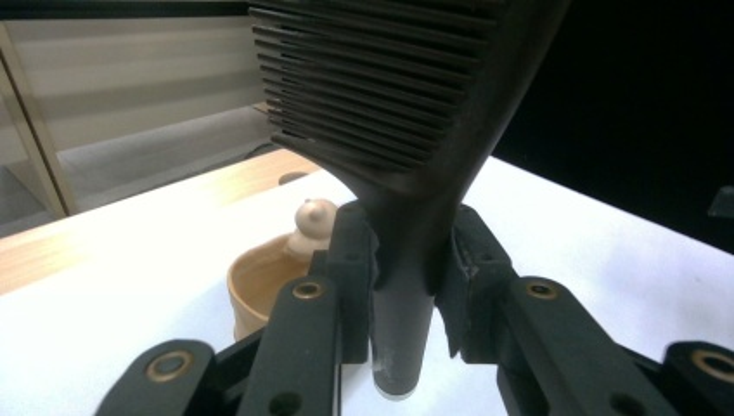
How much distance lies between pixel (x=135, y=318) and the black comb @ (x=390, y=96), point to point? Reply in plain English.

That's roughly 27.2 cm.

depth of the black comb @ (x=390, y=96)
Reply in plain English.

Roughly 6.9 cm.

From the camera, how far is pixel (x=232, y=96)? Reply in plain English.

That's 154.0 cm.

